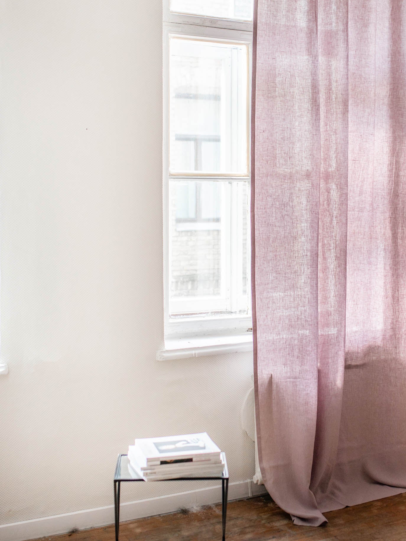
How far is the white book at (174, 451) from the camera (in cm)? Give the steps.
Endpoints: (128, 456), (218, 446)
Physical span ≈ 27.6 cm
Apparent span = √((218 - 128)² + (456 - 446)²) = 91 px
Focal length ≈ 710 px
Distance = focal length × physical span / apparent span = 710 × 27.6 / 91 = 215.3 cm
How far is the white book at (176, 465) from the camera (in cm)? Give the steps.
Endpoints: (129, 462), (224, 468)
Physical span ≈ 28.5 cm
Apparent span = √((224 - 129)² + (468 - 462)²) = 95 px
Distance = focal length × physical span / apparent span = 710 × 28.5 / 95 = 213.0 cm
